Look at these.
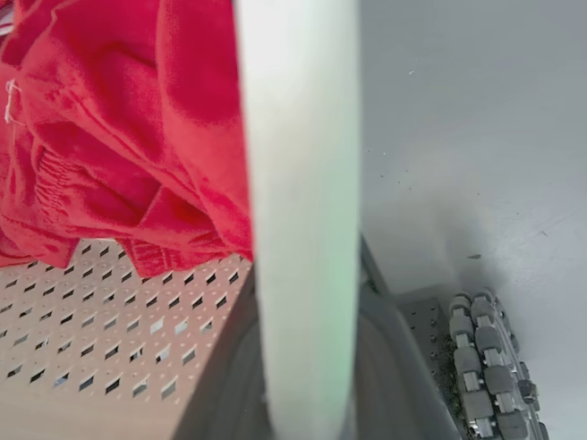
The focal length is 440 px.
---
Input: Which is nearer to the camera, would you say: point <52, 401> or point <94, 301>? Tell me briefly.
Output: In the depth comparison of point <52, 401> and point <94, 301>, the closer one is point <52, 401>.
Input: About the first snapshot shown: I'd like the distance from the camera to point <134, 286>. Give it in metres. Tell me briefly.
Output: Point <134, 286> is at a depth of 0.240 m.
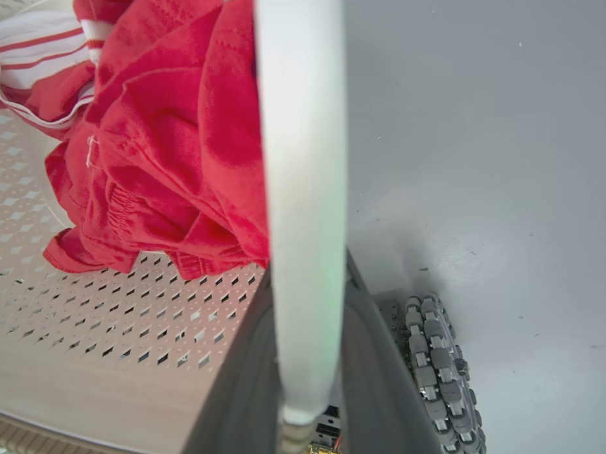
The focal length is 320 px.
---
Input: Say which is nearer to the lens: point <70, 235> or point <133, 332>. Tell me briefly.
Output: In the comparison between point <70, 235> and point <133, 332>, the closer to the camera is point <133, 332>.
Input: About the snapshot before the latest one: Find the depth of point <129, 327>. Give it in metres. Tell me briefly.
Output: The distance between the lens and point <129, 327> is 0.223 m.
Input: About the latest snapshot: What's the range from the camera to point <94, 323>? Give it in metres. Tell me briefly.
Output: From the lens, point <94, 323> is about 0.214 m away.
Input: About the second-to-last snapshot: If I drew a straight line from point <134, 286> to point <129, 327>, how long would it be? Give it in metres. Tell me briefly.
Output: Taking depth into account, point <134, 286> and point <129, 327> are 0.025 m apart.
